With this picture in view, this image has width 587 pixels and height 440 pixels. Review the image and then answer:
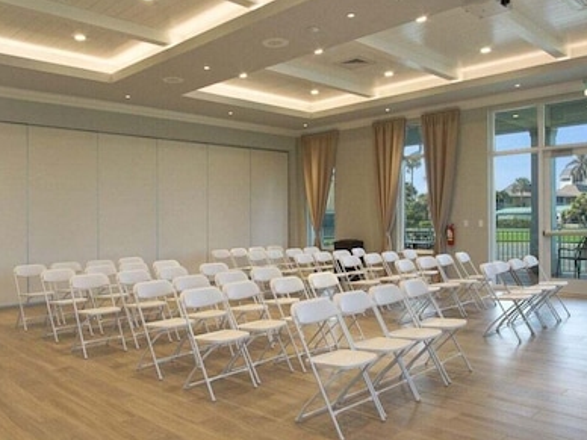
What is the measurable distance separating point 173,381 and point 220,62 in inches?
152

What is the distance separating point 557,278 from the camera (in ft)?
27.9

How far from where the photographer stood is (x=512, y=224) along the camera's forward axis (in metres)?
8.96

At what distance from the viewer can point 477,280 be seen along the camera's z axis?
7.09 m

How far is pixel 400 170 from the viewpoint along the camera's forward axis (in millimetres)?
10021

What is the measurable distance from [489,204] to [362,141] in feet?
9.62

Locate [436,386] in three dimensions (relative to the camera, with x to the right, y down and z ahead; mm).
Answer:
(1108, 1291, 4127)

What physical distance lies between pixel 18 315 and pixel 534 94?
27.7ft

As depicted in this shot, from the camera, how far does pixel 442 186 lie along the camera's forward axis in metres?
9.33

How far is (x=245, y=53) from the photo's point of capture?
6.04m

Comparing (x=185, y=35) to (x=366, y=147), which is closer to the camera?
(x=185, y=35)

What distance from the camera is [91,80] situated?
282 inches

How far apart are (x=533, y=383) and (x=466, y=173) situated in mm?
5608

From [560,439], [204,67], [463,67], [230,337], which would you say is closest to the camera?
[560,439]

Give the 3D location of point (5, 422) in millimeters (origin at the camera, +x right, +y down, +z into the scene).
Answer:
(-1903, 1336, 3414)

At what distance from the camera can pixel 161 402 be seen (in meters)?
3.79

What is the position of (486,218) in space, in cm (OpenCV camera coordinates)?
(328, -3, 902)

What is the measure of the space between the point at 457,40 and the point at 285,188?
5.67m

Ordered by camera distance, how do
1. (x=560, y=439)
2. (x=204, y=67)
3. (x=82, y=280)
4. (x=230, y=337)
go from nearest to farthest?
(x=560, y=439)
(x=230, y=337)
(x=82, y=280)
(x=204, y=67)

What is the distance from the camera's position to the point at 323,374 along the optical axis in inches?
179

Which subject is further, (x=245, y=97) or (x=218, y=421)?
(x=245, y=97)

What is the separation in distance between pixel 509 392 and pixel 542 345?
5.32ft

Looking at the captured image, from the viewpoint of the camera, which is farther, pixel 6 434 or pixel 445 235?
pixel 445 235
